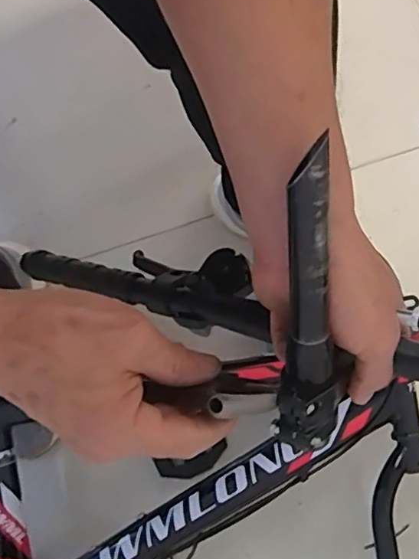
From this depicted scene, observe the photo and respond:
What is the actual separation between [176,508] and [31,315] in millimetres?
404

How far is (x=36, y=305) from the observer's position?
0.286m

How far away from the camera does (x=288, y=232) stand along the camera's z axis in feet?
0.902

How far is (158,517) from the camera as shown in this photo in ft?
2.000

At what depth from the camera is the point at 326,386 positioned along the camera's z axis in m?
0.313

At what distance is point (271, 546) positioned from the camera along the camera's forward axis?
26.92 inches

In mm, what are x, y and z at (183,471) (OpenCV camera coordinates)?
(-27, 253, 726)

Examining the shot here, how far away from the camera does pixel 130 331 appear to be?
0.296m

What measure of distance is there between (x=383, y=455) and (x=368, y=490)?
0.165 feet

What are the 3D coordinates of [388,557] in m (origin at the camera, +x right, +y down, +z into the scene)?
(0.196, 0.302, 0.561)

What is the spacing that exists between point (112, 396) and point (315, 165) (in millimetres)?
149

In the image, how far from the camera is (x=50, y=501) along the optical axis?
81.7cm

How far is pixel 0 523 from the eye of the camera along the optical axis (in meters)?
0.642

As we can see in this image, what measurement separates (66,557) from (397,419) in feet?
1.655

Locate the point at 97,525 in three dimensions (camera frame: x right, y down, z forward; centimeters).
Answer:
(-14.6, 34.4, 79.1)

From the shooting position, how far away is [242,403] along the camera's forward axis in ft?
0.999
